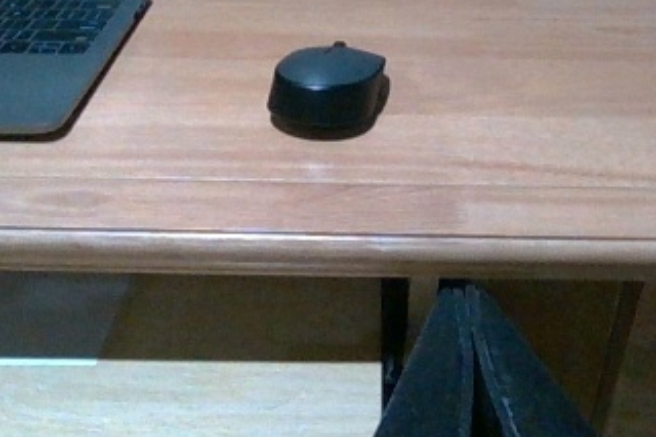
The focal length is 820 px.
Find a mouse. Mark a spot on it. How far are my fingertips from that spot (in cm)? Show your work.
Where the fingertips would meet: pixel (440, 314), depth ≈ 10.0 cm
Mouse: pixel (331, 89), depth ≈ 42.1 cm
Forward = object depth − fingertip depth = 42.1 − 10.0 = 32.1 cm
Right of the fingertips ≈ -3.1 cm
Down from the fingertips ≈ -4.4 cm
Total distance = √(forward² + right² + down²) = √(32.1² + (-3.1)² + (-4.4)²) = 32.5 cm
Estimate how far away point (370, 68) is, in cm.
44.3
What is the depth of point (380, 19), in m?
0.579
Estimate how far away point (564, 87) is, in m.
0.490
